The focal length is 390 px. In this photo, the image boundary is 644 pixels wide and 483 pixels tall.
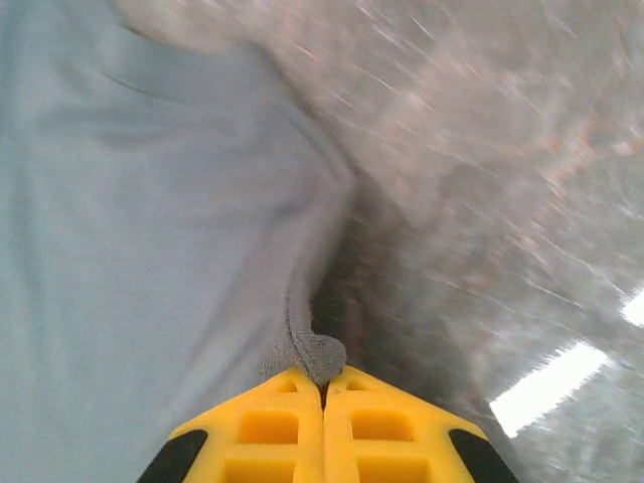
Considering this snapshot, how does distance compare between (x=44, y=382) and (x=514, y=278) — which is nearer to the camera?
(x=514, y=278)

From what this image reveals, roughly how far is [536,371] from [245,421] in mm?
135

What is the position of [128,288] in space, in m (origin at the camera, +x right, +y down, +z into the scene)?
(-0.113, 0.029, 0.223)

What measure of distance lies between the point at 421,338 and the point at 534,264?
0.056 m

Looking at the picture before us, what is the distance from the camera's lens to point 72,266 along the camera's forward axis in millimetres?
236

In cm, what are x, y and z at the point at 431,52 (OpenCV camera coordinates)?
(4.2, -7.4, 15.7)

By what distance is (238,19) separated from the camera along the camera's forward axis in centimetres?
18.3

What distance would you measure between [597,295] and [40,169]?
29.4 centimetres

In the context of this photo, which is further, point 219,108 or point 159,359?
point 159,359

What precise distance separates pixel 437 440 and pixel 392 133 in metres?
0.129

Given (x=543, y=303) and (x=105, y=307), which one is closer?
(x=543, y=303)

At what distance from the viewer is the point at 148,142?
204mm

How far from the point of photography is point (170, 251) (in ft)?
0.688

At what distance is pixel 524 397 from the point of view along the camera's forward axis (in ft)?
0.526

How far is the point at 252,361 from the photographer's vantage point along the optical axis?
0.199 meters

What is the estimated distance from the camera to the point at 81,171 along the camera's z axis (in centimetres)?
22.2

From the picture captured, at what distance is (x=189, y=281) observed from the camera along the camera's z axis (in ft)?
0.683

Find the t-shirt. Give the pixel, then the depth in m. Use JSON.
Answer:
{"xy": [131, 252], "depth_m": 0.219}
